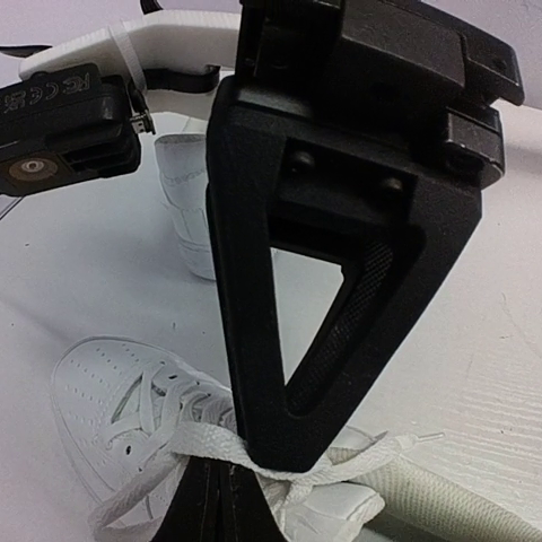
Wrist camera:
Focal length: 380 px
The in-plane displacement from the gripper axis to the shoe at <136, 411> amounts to 4 cm to the left and 4 cm down.
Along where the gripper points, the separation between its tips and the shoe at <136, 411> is 5 cm.
